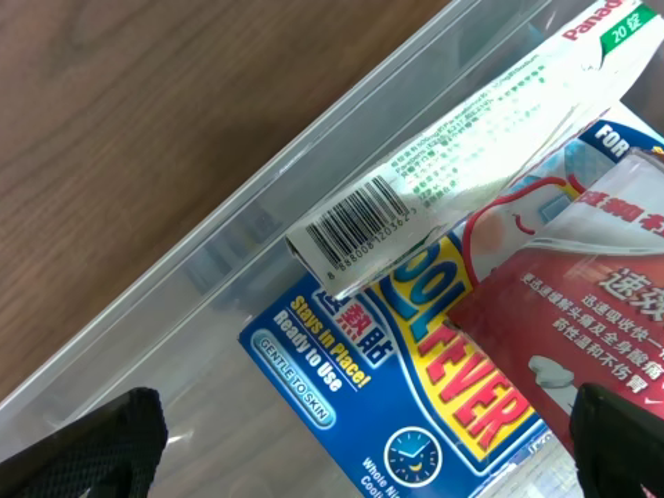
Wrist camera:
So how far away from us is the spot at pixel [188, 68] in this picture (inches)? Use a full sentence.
The distance between the lens and the spot at pixel [188, 68] is 9.4 inches.

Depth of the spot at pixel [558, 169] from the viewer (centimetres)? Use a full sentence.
The range from the camera to the spot at pixel [558, 169] is 17.0 centimetres.

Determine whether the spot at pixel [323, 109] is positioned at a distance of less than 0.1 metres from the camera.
No.

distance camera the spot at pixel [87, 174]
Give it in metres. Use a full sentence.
Seen from the camera, the spot at pixel [87, 174] lies at a depth of 0.239 metres.

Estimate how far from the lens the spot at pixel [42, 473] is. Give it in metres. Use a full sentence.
The distance from the camera to the spot at pixel [42, 473] is 0.064 metres.

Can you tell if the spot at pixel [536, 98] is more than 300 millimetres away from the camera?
No.

